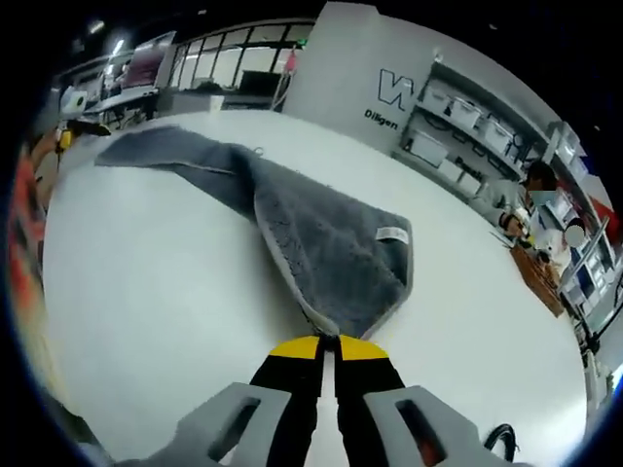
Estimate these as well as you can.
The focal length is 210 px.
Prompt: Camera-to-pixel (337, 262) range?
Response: Approx. 21.7 centimetres

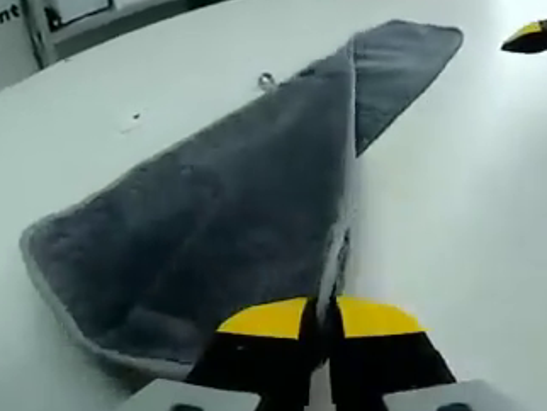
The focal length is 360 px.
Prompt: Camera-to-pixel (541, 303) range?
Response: Approx. 17.9 centimetres

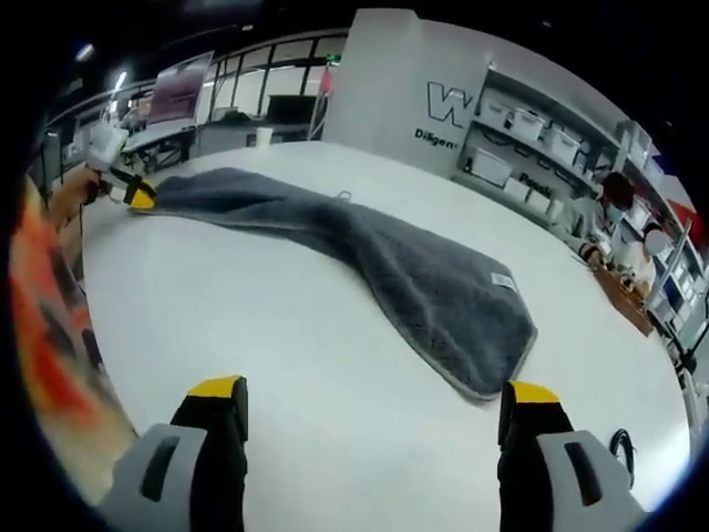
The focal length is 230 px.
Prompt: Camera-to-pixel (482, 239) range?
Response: Approx. 47.5 centimetres

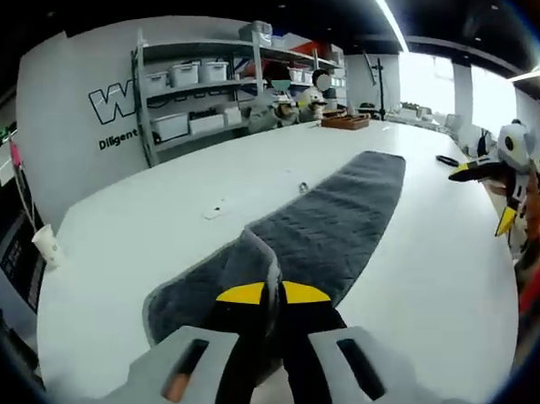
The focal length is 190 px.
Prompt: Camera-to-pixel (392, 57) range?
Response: Approx. 357.9 centimetres

